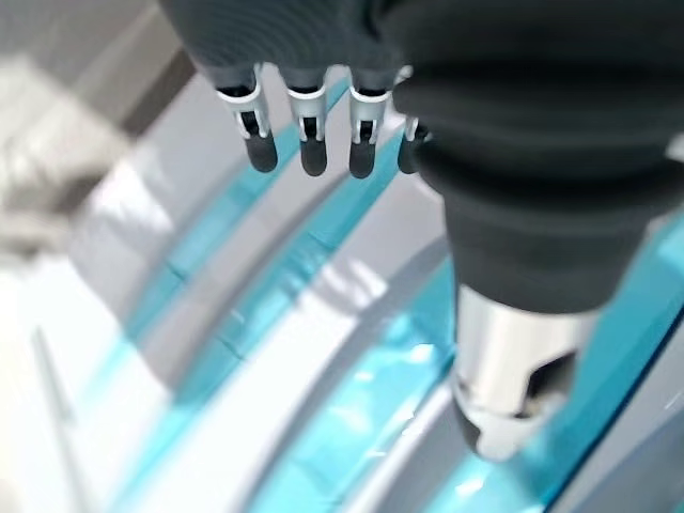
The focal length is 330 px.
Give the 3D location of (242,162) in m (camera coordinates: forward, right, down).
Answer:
(0.317, -0.091, -0.115)

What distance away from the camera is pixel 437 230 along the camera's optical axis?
199 mm

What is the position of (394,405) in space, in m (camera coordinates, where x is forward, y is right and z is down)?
(0.168, 0.029, 0.062)

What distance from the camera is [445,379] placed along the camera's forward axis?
163 mm

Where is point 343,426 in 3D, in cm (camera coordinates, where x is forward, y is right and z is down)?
(17.5, 0.3, 7.6)

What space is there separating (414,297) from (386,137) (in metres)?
0.130

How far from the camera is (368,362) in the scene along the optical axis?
0.183 m

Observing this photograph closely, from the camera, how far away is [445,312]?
0.176 m

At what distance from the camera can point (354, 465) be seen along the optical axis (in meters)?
0.165

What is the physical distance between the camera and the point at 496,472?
0.463 feet

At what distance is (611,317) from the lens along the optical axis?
14.7 cm

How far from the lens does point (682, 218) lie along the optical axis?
5.99 inches

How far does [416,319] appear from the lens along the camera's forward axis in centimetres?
18.1

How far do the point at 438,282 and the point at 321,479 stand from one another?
4.73 inches
